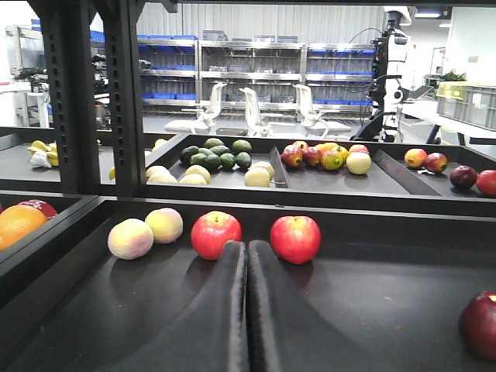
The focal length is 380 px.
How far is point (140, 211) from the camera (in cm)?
85.6
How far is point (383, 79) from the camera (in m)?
2.21
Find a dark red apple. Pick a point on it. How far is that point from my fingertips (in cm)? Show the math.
Where the fingertips would meet: at (246, 269), depth ≈ 12.0 cm
Dark red apple: at (463, 174), depth ≈ 118.0 cm
Ahead = object depth - fingertip depth = 118.0 - 12.0 = 106.0 cm
Right of the fingertips ≈ 66.4 cm
Down from the fingertips ≈ -2.6 cm
Straight-line distance = √(ahead² + right² + down²) = √(106.0² + 66.4² + (-2.6)²) = 125.1 cm
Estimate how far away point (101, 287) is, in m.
0.65
